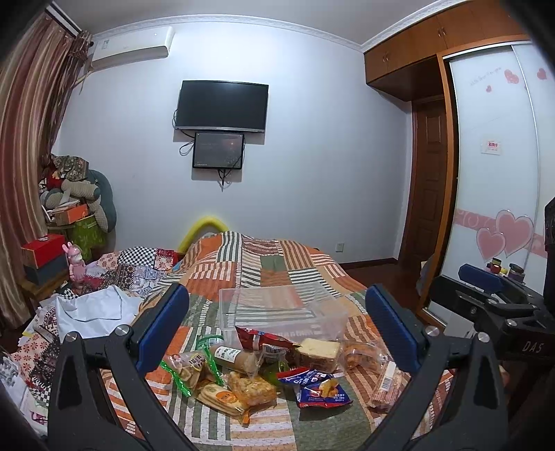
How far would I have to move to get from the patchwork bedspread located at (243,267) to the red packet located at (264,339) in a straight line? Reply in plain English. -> The straight-line distance between the patchwork bedspread located at (243,267) and the red packet located at (264,339) is 52.2 cm.
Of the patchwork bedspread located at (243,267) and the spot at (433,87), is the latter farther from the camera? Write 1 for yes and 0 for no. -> 1
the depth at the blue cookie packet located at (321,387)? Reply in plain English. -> Relative to the camera, the blue cookie packet located at (321,387) sits at a depth of 22.2 cm.
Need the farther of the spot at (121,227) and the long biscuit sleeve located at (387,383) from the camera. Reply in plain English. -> Of the spot at (121,227) and the long biscuit sleeve located at (387,383), the one sitting further away is the spot at (121,227).
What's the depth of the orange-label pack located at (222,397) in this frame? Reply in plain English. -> The orange-label pack located at (222,397) is at a depth of 22.1 cm.
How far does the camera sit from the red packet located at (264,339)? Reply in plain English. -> Looking through the camera, the red packet located at (264,339) is about 29.2 cm away.
